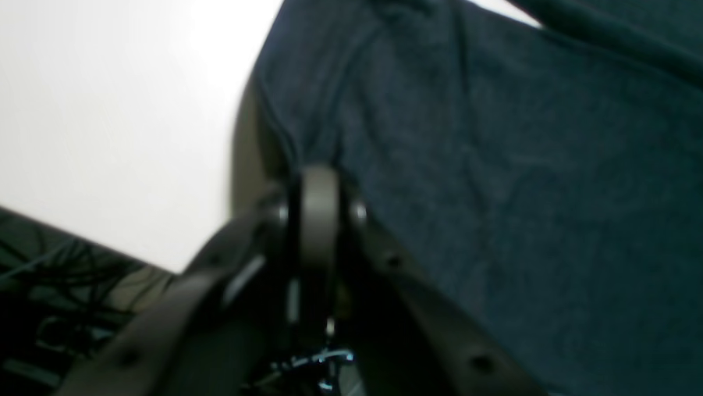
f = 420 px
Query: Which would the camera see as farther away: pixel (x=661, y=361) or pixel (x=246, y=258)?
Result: pixel (x=661, y=361)
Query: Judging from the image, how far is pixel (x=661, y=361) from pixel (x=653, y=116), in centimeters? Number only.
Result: 9.1
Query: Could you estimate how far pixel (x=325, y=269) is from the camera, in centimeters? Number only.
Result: 9.8
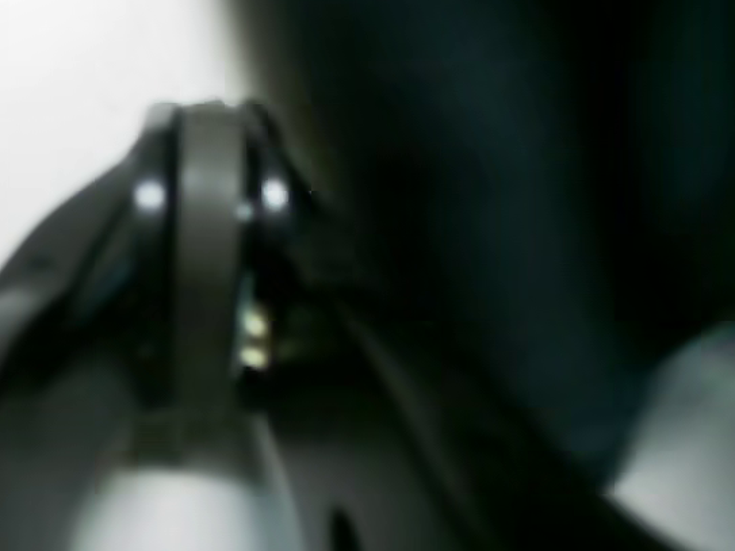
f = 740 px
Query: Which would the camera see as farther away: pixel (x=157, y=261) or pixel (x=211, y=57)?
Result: pixel (x=211, y=57)
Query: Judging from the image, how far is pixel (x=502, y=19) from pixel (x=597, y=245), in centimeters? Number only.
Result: 4.6
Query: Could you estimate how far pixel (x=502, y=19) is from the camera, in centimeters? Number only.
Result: 13.7
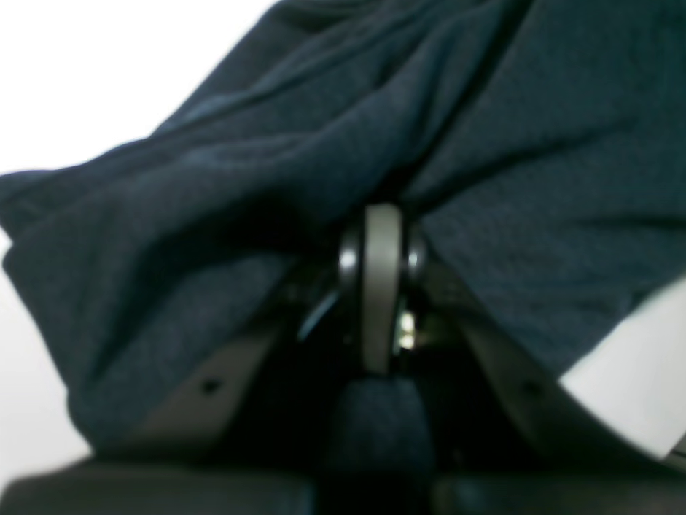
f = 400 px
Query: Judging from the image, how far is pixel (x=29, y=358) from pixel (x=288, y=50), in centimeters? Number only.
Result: 10.7
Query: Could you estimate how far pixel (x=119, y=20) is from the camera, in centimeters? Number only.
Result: 11.6
